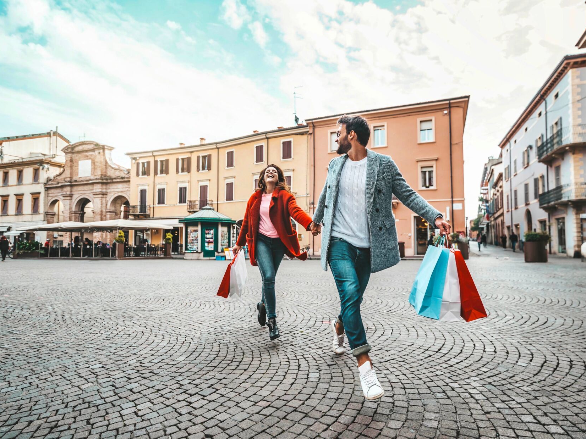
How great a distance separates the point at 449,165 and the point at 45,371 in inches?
1009

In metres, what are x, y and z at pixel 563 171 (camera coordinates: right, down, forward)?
(17.69, -3.16, 25.28)

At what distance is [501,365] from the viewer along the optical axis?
9.93ft

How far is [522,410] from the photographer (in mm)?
2227

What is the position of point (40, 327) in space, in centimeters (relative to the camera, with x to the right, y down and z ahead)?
(-286, 122, 445)

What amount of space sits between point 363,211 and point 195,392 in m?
1.67

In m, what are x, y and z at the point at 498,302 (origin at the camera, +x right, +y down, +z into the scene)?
(3.23, 1.30, 6.09)

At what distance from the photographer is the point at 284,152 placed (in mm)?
30166

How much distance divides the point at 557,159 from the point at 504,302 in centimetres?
2533

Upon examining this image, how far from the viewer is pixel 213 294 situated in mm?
7224

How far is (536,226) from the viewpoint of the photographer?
31766mm

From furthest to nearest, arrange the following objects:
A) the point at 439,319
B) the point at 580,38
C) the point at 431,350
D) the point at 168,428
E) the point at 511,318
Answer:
1. the point at 580,38
2. the point at 511,318
3. the point at 431,350
4. the point at 439,319
5. the point at 168,428

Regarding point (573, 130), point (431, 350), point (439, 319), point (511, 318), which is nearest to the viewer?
point (439, 319)

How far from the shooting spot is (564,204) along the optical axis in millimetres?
24442

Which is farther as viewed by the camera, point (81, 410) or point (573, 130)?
point (573, 130)

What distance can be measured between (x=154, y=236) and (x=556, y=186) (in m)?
32.0

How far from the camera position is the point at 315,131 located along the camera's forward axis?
2882 cm

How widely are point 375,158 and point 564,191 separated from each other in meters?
27.3

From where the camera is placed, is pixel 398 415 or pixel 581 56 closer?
pixel 398 415

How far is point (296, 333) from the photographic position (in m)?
4.11

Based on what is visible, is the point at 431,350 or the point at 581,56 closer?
the point at 431,350

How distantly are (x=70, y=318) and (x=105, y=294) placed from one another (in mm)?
2408

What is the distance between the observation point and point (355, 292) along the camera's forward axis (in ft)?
8.50
